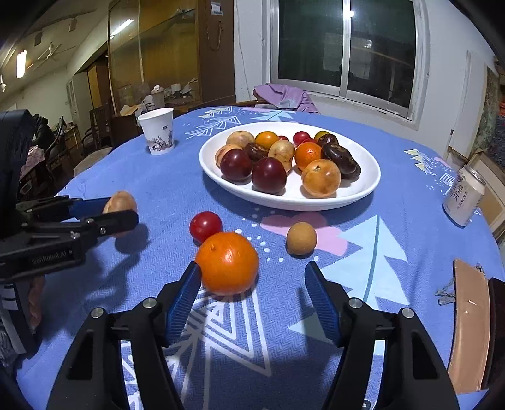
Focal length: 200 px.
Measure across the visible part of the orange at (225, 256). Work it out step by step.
True size ≈ 4.5 cm
Endpoints: (218, 232), (238, 294)
Size in pixels = √((238 - 218)² + (294 - 232)²) = 65 px
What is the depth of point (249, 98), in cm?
132.0
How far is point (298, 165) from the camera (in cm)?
24.4
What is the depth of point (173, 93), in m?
1.291
